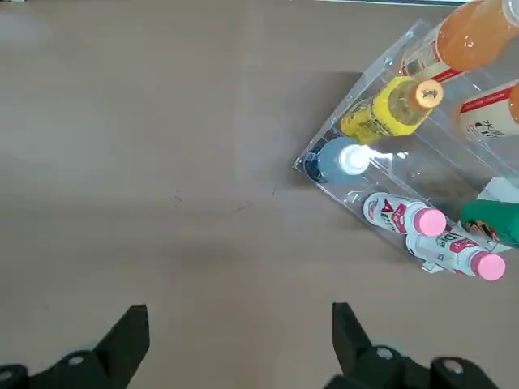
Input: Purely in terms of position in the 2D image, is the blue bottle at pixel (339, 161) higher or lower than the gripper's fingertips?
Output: Higher
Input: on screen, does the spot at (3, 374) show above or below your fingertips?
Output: Below
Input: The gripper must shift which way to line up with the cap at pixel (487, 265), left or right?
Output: Right
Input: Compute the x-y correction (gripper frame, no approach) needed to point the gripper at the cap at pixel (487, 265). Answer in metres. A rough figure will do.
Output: Right by 0.33m; down by 0.08m
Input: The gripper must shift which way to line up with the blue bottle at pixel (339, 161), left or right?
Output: Right
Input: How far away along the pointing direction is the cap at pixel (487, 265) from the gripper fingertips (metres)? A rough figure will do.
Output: Approx. 0.28m
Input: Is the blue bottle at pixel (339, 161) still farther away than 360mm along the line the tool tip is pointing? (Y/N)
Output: N
